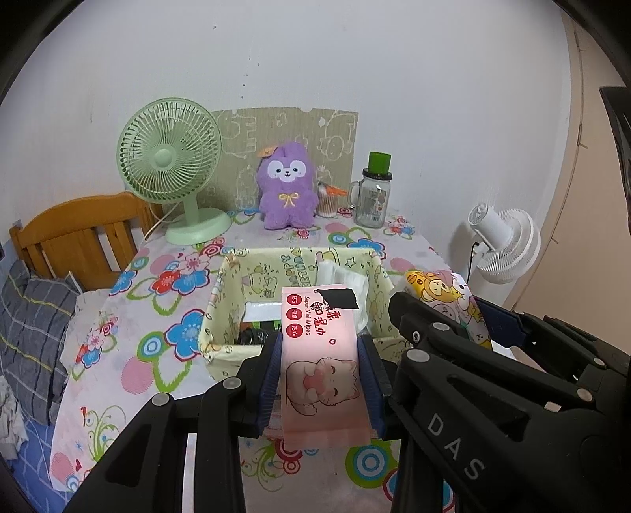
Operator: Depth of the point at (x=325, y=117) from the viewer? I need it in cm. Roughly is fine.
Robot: 53
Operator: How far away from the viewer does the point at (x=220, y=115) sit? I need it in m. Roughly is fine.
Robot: 0.48
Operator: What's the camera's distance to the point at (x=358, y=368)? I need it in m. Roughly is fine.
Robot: 0.11
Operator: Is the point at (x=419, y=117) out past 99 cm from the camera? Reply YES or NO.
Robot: NO.
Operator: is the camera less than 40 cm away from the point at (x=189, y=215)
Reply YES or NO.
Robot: NO.
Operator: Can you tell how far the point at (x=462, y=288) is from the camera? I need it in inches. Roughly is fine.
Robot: 5
